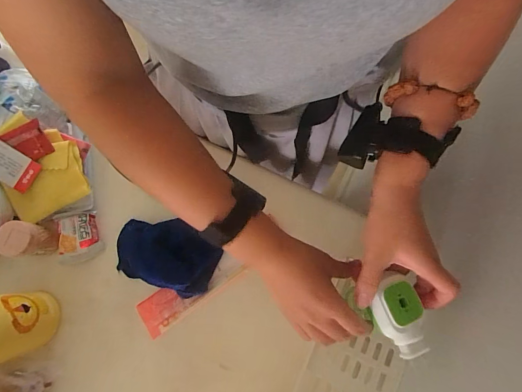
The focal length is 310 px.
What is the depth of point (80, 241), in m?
0.50
